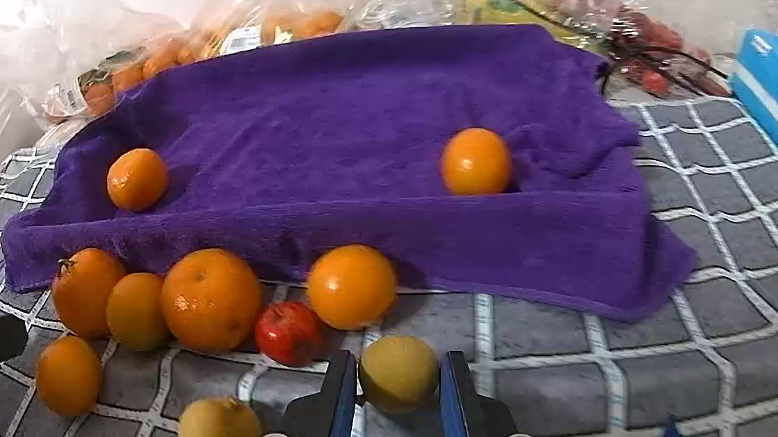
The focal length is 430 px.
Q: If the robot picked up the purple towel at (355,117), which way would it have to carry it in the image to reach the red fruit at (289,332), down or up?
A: down
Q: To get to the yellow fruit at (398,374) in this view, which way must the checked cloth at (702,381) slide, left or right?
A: left
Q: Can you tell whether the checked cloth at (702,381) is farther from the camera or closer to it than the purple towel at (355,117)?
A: closer
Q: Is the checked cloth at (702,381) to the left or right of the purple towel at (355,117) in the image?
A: right
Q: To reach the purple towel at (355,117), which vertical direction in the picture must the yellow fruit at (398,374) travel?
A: up
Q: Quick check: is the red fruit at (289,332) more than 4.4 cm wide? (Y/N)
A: N
